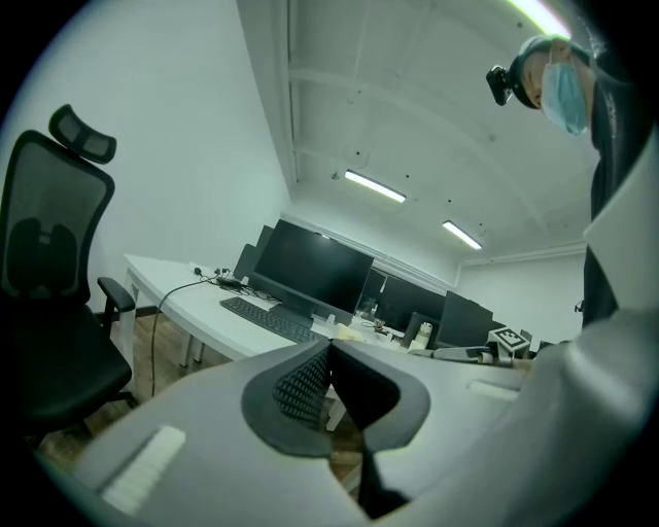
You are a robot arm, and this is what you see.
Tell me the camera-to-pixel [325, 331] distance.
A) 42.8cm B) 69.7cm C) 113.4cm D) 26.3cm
B
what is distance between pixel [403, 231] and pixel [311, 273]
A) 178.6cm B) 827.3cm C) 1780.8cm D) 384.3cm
D
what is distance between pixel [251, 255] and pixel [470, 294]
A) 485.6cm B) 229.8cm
A
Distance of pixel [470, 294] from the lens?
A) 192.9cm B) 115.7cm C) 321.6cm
C
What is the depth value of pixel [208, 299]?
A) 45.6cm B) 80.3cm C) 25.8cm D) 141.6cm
A
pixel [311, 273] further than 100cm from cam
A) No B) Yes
A
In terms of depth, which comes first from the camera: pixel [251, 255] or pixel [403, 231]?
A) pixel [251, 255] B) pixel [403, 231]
A
